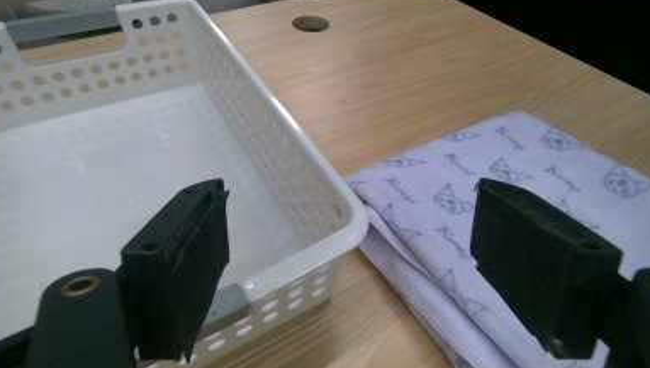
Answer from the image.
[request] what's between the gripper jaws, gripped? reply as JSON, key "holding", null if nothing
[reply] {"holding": null}
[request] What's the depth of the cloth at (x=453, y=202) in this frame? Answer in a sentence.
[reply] The distance between the lens and the cloth at (x=453, y=202) is 25.4 cm.
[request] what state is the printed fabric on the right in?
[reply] folded, lying flat
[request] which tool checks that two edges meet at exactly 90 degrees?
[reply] a try square
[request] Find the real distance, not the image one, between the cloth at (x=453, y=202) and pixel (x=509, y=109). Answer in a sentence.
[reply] Between the cloth at (x=453, y=202) and pixel (x=509, y=109), the distance is 18.3 cm.
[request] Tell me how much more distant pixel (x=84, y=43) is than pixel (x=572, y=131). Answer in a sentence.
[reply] Along the viewing axis, pixel (x=84, y=43) lies beyond pixel (x=572, y=131) by 5.5 cm.
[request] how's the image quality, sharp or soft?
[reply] a bit soft and grainy
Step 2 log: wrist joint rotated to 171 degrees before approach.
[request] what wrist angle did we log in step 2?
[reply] The wrist joint was logged at 171 degrees.
